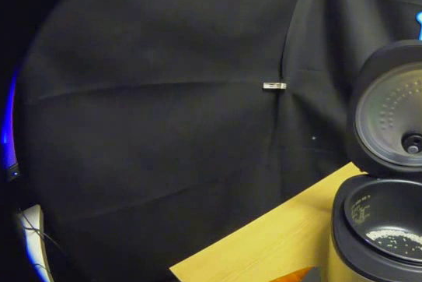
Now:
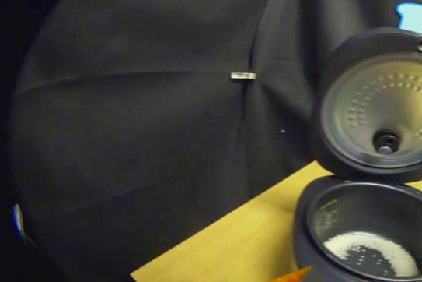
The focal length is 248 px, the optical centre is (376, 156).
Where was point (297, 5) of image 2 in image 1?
[321, 17]
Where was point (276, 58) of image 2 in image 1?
[305, 69]
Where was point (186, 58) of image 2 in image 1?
[218, 69]
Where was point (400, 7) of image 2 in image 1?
[420, 15]
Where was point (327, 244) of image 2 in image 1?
[362, 233]
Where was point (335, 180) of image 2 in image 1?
[368, 178]
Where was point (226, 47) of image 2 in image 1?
[256, 58]
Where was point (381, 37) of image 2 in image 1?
[405, 48]
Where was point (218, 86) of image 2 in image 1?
[251, 96]
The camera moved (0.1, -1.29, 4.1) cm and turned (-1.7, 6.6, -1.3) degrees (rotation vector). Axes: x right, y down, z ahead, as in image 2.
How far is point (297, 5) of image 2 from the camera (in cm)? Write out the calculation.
Same point in image 1: (321, 17)
Lens distortion: too large to triangulate
Depth by eye ≈ 78.2 cm
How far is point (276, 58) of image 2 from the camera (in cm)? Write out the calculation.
Same point in image 1: (305, 69)
Lens distortion: too large to triangulate
Depth by eye ≈ 84.9 cm
